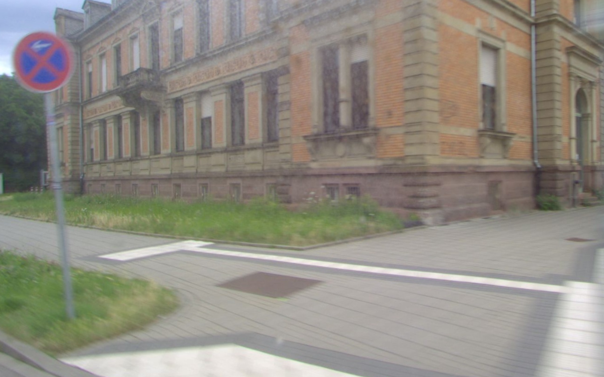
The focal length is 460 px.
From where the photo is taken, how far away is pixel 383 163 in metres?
12.4

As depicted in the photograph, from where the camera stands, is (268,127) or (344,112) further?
(268,127)

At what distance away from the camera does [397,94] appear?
11982mm

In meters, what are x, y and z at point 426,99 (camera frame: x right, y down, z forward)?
(3.17, -2.17, 11.36)

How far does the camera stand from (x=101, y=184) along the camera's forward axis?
3177 centimetres

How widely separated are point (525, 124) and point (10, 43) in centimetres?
1506

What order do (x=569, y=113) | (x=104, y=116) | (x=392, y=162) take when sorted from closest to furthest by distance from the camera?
(x=392, y=162) < (x=569, y=113) < (x=104, y=116)

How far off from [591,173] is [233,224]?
15.5 meters

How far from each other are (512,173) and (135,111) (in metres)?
21.7

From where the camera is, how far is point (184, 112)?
74.8ft

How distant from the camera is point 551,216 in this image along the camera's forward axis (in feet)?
43.3

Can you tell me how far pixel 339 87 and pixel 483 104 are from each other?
195 inches

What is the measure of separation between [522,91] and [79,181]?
2999 cm

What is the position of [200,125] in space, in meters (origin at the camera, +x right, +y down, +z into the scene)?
(-4.72, -2.86, 22.00)

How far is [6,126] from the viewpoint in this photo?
142ft

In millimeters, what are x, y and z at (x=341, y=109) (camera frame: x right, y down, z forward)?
(1197, -2271, 13593)

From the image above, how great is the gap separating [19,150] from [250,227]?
1708 inches

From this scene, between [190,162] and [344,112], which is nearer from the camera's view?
[344,112]

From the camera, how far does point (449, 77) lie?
1215 cm

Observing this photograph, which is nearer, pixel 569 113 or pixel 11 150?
pixel 569 113

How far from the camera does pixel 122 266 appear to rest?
25.6 feet

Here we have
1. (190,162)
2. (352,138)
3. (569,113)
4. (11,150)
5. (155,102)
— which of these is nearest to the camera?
(352,138)

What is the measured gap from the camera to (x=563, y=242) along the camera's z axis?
891cm
